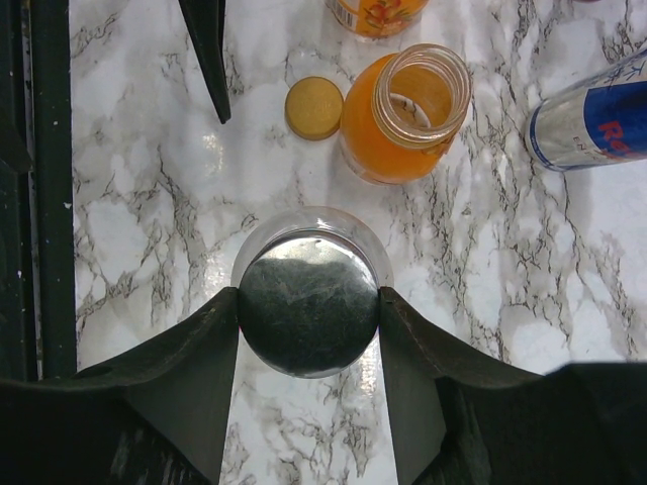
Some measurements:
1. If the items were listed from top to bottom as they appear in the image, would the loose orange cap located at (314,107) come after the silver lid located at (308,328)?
no
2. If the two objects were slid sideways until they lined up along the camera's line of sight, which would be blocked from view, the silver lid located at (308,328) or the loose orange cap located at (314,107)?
the loose orange cap
